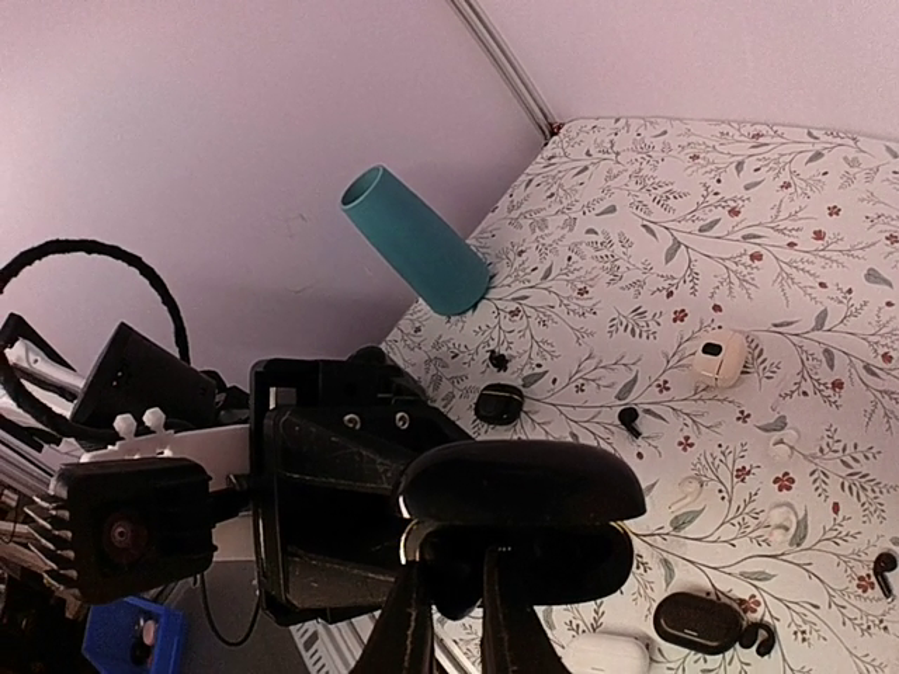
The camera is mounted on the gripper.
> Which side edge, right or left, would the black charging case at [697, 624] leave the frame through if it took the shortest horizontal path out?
Right.
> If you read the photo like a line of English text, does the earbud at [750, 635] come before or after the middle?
After.
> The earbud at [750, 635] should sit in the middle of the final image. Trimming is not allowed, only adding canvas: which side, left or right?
Right.
